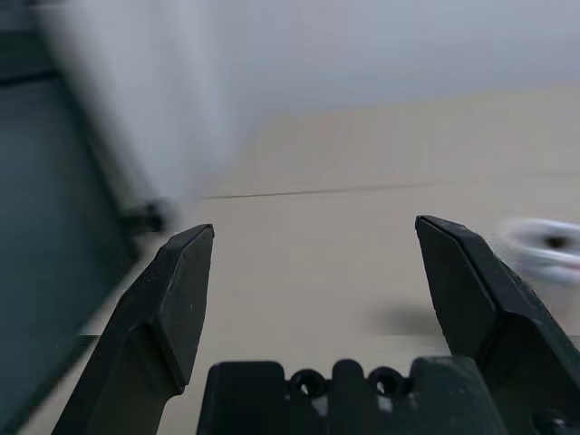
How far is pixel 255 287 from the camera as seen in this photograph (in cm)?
39.6

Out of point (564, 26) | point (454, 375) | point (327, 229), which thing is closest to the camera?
point (454, 375)

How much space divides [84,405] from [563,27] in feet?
3.449

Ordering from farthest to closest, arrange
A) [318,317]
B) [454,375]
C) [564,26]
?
[564,26]
[318,317]
[454,375]

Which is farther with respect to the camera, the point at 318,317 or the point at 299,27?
the point at 299,27

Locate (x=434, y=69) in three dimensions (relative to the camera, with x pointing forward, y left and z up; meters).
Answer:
(0.889, -0.354, 0.375)

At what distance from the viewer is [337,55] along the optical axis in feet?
3.013

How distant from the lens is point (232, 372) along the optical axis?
0.212 feet

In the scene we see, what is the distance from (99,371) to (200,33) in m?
1.038

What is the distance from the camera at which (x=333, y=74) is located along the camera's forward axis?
3.115ft

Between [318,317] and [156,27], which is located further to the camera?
[156,27]

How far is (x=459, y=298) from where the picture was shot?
93mm

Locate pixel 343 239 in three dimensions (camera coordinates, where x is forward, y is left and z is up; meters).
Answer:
(0.453, -0.065, -0.026)

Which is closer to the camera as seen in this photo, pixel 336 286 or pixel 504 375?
pixel 504 375

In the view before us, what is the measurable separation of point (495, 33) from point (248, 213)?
2.360 feet

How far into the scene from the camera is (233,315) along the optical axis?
0.360 m

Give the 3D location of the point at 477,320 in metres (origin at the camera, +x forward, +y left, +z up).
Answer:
(0.084, -0.044, -0.024)

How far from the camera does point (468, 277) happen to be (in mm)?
90

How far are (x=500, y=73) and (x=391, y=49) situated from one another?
0.271m

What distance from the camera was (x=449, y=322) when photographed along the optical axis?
3.92 inches

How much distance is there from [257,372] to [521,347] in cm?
5.5

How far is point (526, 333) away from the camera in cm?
7.3

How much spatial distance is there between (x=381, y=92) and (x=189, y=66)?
52.1 cm
